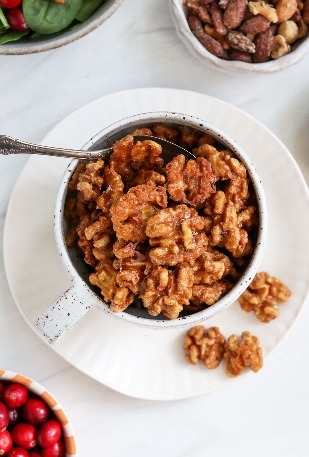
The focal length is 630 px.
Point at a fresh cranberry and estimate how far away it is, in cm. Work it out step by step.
Location: (49, 433)
Opposite edges: (40, 445), (57, 420)
Span in the image = sqrt((57 - 40)**2 + (445 - 420)**2) = 30 px
Physical span ~ 1.9 cm
Distance = focal length * physical span / span in the image = 630 * 1.9 / 30 = 39.9 cm
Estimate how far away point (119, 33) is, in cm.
41.8
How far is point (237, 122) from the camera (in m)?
0.399
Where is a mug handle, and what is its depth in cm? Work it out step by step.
Location: (65, 312)
Opposite edges: (41, 335), (90, 289)
Span in the image = sqrt((90 - 41)**2 + (335 - 289)**2) = 67 px
Physical span ~ 3.5 cm
Distance = focal length * physical span / span in the image = 630 * 3.5 / 67 = 32.9 cm
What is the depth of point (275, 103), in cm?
42.4
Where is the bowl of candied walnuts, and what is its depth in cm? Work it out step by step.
Location: (157, 227)
Opposite edges: (42, 333), (239, 148)
Span in the image = sqrt((239 - 42)**2 + (333 - 148)**2) = 270 px
Physical span ~ 14.2 cm
Distance = focal length * physical span / span in the image = 630 * 14.2 / 270 = 33.1 cm
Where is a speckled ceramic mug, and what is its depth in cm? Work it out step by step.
Location: (80, 268)
Opposite edges: (49, 341), (228, 137)
Span in the image = sqrt((228 - 49)**2 + (341 - 137)**2) = 271 px
Physical span ~ 14.3 cm
Distance = focal length * physical span / span in the image = 630 * 14.3 / 271 = 33.2 cm
